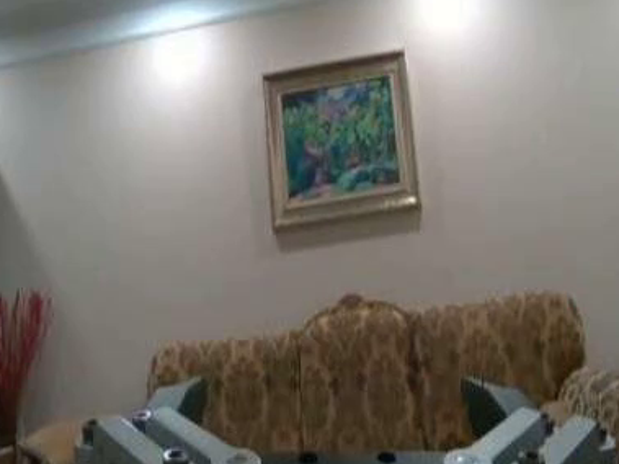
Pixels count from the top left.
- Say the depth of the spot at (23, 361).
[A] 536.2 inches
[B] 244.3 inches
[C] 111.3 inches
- C
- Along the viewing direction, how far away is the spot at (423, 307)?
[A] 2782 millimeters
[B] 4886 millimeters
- A
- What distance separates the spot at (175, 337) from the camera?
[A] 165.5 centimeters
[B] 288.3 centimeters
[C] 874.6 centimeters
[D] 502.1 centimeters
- B
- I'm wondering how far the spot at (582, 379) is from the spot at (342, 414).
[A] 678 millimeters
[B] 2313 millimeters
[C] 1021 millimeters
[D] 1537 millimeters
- C
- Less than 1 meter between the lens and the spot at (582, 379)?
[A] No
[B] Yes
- A
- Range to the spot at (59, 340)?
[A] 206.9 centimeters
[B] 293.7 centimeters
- B
